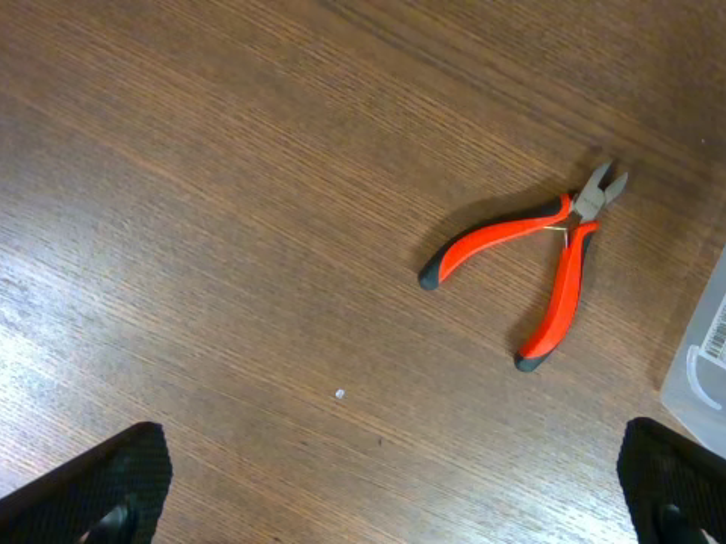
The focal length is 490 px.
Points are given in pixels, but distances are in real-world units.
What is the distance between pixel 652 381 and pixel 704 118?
136mm

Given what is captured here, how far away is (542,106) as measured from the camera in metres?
0.233

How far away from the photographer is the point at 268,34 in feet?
0.779

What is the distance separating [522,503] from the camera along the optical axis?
0.265 meters

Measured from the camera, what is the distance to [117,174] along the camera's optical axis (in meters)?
0.254

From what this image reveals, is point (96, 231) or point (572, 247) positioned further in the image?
point (96, 231)

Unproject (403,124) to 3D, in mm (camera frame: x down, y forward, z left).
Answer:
(-72, 239, -20)

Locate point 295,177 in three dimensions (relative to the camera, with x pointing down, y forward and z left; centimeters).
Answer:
(-4.7, 24.7, 3.3)

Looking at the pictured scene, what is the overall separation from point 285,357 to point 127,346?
8.4cm

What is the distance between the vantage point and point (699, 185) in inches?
9.15

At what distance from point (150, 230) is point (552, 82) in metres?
0.213

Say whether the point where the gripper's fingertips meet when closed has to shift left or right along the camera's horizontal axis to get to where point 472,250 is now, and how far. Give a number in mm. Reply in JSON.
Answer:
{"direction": "right", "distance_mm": 48}

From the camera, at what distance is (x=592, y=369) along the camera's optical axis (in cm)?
25.1

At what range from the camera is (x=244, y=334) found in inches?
10.31

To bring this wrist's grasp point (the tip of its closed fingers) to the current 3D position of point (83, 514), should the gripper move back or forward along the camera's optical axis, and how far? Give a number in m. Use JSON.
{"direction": "back", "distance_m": 0.021}

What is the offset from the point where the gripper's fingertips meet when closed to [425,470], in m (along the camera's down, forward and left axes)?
(0.075, 0.172, -0.029)

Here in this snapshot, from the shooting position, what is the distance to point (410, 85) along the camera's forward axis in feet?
0.775

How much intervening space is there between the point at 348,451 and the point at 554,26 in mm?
240

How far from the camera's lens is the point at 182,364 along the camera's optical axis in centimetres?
26.7

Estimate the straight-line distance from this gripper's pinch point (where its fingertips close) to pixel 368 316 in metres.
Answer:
0.161

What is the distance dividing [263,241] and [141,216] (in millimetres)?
63

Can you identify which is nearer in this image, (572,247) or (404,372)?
(572,247)

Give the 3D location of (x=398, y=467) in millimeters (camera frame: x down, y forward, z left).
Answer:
(107, 267, -20)

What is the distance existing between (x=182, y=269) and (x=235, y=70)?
103 millimetres

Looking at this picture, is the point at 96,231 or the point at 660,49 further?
the point at 96,231
